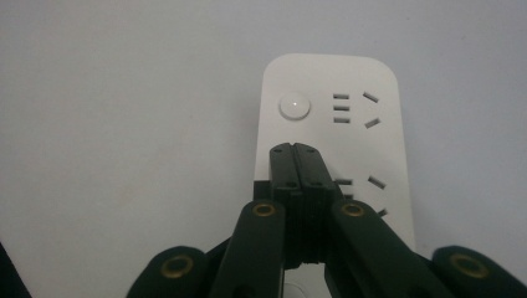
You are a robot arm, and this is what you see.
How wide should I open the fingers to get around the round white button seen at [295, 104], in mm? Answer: Roughly 14 mm
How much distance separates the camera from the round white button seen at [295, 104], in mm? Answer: Roughly 128 mm
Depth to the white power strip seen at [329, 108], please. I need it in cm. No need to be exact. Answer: Roughly 13 cm
